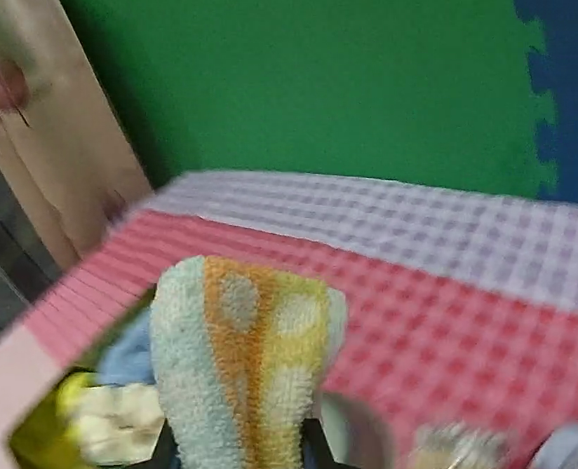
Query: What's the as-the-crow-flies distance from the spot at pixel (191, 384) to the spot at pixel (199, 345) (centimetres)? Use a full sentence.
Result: The 3D distance between the spot at pixel (191, 384) and the spot at pixel (199, 345) comes to 1.0 cm.
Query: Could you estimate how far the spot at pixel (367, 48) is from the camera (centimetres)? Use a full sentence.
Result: The depth of the spot at pixel (367, 48) is 45.5 cm.
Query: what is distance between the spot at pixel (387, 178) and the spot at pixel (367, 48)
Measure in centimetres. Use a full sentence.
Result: Going straight from the spot at pixel (387, 178) to the spot at pixel (367, 48) covers 17.2 cm.
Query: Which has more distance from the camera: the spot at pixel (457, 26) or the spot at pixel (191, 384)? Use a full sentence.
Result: Between the spot at pixel (191, 384) and the spot at pixel (457, 26), the greater distance from the camera belongs to the spot at pixel (457, 26).
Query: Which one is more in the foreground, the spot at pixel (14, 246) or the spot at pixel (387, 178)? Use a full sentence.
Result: Between the spot at pixel (14, 246) and the spot at pixel (387, 178), the one that comes first in depth is the spot at pixel (387, 178).
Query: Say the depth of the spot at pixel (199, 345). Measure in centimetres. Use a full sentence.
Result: The depth of the spot at pixel (199, 345) is 10.1 cm.
